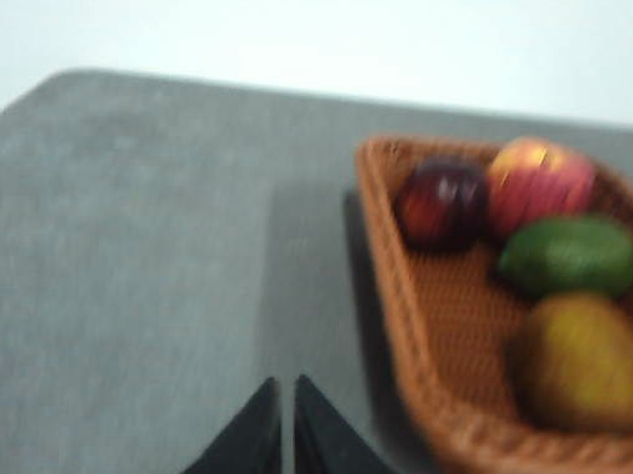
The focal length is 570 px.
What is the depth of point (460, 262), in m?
0.394
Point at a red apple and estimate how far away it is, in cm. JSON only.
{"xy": [538, 178], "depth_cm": 37.3}
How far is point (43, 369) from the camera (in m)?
0.285
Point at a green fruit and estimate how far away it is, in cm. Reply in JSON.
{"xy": [558, 253], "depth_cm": 33.3}
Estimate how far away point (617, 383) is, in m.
0.246
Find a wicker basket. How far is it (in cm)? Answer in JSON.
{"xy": [449, 319], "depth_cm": 33.6}
